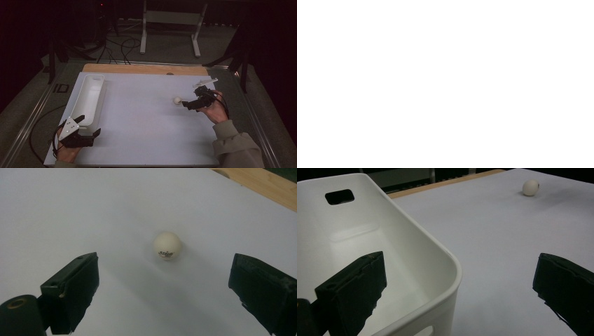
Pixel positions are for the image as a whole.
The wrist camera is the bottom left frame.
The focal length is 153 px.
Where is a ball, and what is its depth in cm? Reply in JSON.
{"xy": [167, 245], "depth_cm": 20.1}
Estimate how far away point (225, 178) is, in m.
0.295
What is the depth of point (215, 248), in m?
0.240
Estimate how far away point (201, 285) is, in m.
0.218
